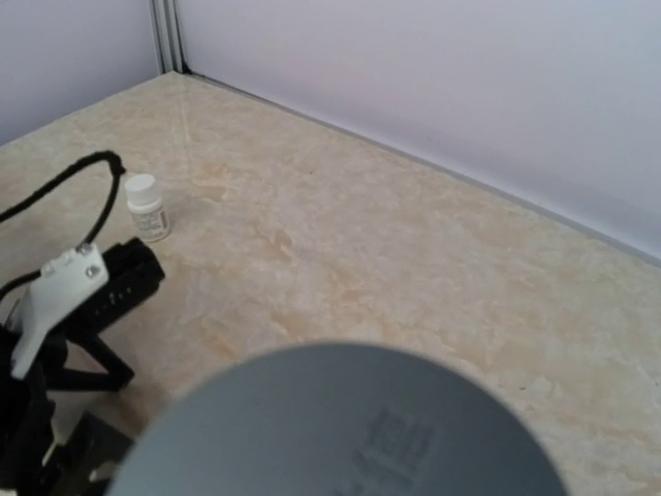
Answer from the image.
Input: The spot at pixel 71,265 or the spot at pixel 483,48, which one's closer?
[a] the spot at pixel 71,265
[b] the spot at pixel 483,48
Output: a
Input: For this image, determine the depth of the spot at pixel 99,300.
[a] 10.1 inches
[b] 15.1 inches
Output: a
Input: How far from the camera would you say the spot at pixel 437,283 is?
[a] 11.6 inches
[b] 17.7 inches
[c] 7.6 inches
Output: b
